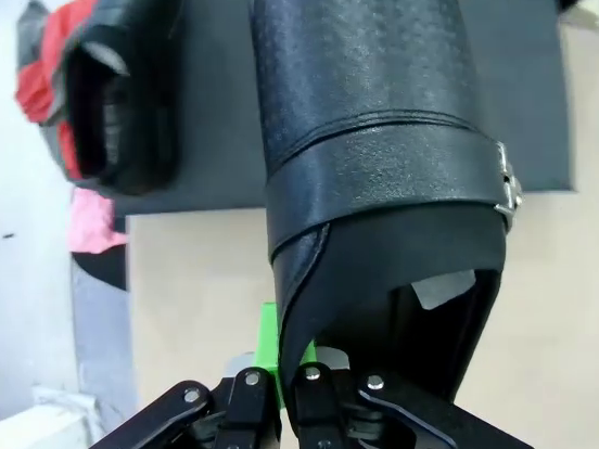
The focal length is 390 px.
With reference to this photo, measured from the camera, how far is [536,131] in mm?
294

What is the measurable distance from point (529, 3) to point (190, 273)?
43.0 cm

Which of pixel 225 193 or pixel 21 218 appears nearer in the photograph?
pixel 225 193

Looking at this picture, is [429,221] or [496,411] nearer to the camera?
[429,221]

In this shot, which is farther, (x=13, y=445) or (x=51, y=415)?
(x=51, y=415)

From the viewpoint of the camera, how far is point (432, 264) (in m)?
0.087

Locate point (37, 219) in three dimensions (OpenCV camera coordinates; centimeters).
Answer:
(-117.1, -1.8, 149.5)

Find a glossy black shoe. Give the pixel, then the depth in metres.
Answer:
[369, 115], 0.090 metres

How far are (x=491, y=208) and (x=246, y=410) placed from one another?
81mm

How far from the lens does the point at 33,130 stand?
1532 mm

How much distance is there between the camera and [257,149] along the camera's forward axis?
327mm

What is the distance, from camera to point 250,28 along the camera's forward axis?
31.0 cm

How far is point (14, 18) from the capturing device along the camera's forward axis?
5.305 ft

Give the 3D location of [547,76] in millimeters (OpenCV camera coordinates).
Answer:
(220, -129, 283)

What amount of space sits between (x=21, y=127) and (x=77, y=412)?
4.476ft

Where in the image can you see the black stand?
(526,82)

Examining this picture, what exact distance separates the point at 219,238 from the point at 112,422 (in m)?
1.433

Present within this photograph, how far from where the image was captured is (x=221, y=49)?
31.7 centimetres

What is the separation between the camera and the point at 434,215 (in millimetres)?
87
